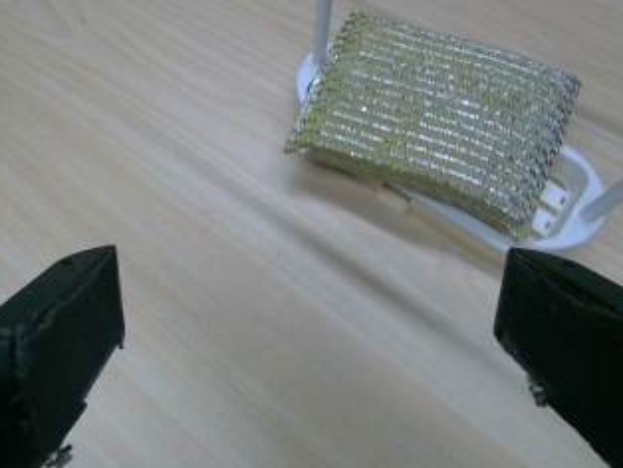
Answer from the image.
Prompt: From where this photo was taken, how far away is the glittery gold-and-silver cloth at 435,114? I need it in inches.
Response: 8 in.

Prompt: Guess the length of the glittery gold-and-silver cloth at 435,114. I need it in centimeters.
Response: 13 cm.

